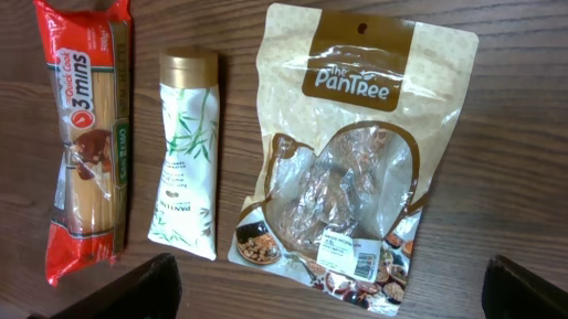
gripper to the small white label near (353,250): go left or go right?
Right

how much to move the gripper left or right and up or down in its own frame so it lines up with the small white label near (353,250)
1.8 centimetres to the right and 12.3 centimetres down

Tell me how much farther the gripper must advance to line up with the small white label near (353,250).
Approx. 15.0 centimetres

